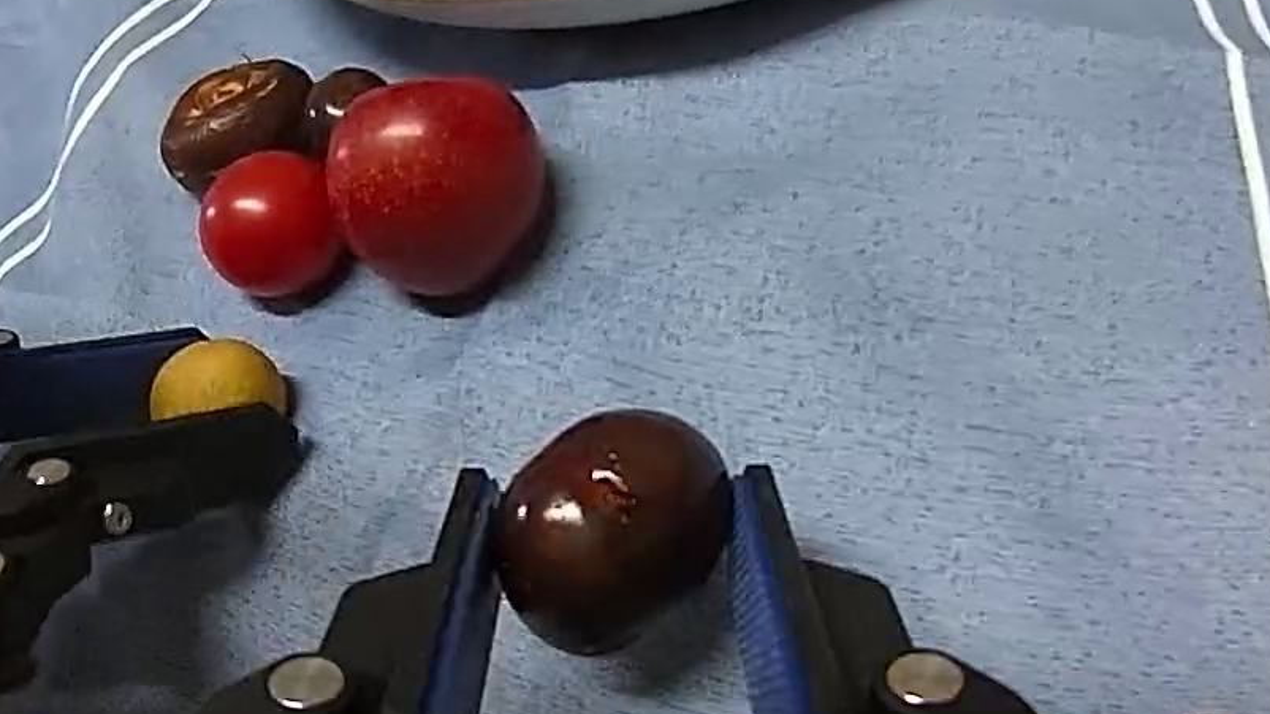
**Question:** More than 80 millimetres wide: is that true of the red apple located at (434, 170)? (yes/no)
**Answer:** No

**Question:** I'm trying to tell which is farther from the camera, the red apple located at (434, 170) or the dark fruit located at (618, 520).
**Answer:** red apple

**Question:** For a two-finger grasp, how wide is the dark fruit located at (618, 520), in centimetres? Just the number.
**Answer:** 3.0

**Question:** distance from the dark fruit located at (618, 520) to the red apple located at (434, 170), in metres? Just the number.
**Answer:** 0.085

